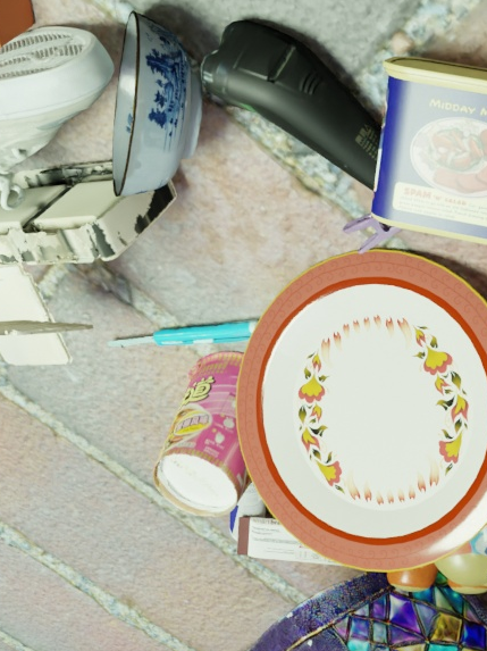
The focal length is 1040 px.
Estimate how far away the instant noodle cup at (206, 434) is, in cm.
83.6
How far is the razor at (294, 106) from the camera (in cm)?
66.1
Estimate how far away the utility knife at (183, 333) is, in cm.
83.8
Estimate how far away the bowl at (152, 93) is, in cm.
65.6
